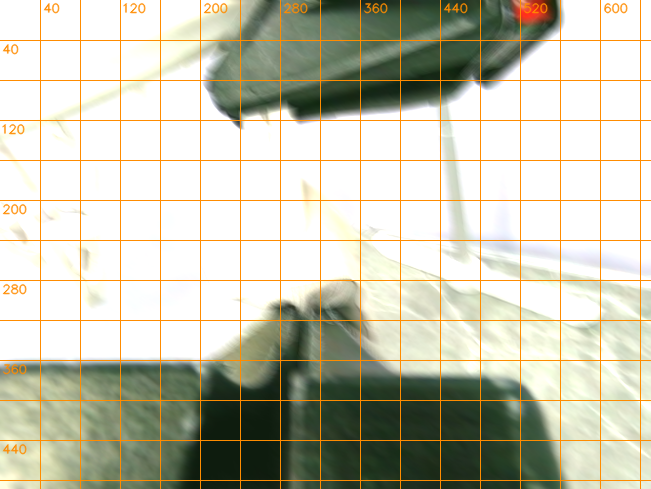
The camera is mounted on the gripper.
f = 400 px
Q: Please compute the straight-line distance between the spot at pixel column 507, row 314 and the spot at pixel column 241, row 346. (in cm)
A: 55.2 centimetres
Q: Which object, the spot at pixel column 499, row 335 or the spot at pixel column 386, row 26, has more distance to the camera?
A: the spot at pixel column 499, row 335
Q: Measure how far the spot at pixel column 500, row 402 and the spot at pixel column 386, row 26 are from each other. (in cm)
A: 10.4 centimetres
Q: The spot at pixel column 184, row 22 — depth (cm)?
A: 10.9 centimetres
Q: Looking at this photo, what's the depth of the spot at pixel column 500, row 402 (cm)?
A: 3.2 centimetres
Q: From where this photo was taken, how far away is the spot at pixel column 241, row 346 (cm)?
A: 8.9 centimetres
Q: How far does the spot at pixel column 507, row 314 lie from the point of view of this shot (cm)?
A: 56.0 centimetres
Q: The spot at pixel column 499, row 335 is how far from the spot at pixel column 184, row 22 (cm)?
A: 53.9 centimetres
